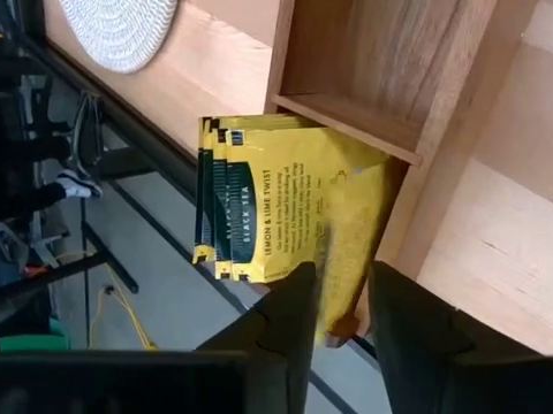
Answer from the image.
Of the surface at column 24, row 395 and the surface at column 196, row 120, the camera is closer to the surface at column 24, row 395.
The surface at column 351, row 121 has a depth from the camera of 14.4 cm.
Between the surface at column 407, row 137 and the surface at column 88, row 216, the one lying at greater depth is the surface at column 88, row 216.
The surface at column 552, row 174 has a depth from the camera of 13.4 cm.
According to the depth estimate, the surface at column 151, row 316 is 237.5 cm from the camera.
